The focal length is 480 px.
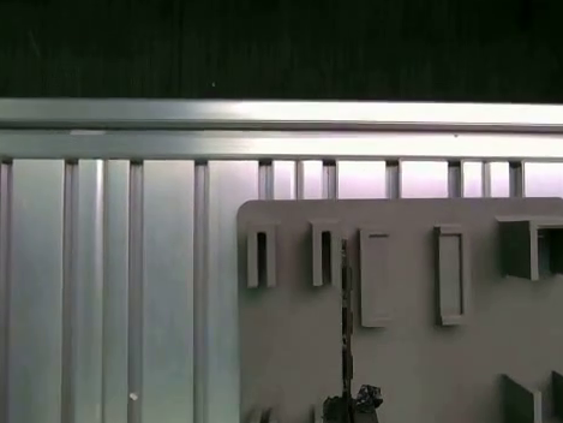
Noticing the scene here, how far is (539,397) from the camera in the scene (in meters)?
0.241

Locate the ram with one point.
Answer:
[348,309]

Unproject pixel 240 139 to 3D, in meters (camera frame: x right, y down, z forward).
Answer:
(-0.025, -0.044, 0.297)

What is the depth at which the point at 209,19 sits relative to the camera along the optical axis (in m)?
1.118

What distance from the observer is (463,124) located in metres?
0.292

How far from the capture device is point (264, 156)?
0.296m

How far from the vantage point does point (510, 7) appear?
110.6 centimetres

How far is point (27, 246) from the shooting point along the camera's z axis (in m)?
0.298

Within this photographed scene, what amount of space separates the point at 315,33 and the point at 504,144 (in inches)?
35.52

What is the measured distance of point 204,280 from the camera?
29.4 centimetres

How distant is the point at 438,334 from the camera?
28.1cm

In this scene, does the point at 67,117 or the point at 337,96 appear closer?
the point at 67,117

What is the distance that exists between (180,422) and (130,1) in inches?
42.32

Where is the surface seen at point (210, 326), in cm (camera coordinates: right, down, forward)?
(-4.3, 7.0, 29.2)

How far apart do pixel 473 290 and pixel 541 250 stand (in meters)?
0.050

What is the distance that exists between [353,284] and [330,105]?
0.111m

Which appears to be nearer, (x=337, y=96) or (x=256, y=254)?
(x=256, y=254)

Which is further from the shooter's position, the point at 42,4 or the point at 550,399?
the point at 42,4

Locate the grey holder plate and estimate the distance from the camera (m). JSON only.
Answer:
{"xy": [415, 380], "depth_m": 0.281}
